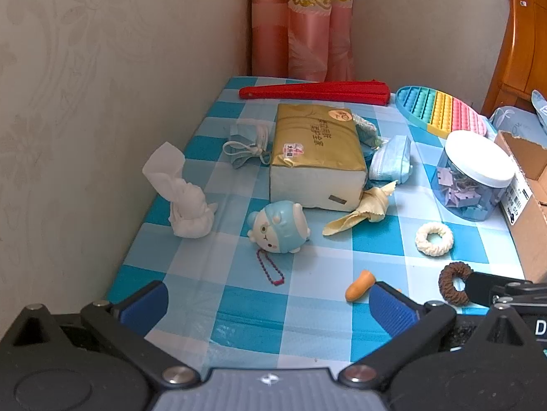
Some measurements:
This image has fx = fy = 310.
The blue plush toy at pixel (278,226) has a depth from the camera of 26.2 cm.
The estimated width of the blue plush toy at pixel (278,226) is 5.1 cm.
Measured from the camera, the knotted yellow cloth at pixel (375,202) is 30.6 cm away.
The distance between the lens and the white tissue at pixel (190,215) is 28.1 cm.
